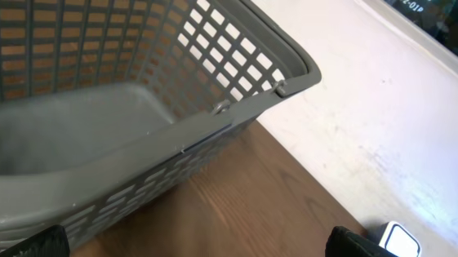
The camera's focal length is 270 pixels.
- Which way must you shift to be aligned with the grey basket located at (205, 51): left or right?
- Right.
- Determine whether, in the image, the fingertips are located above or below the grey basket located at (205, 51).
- Below.
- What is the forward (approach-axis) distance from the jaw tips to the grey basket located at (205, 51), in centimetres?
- About 39.0 centimetres.
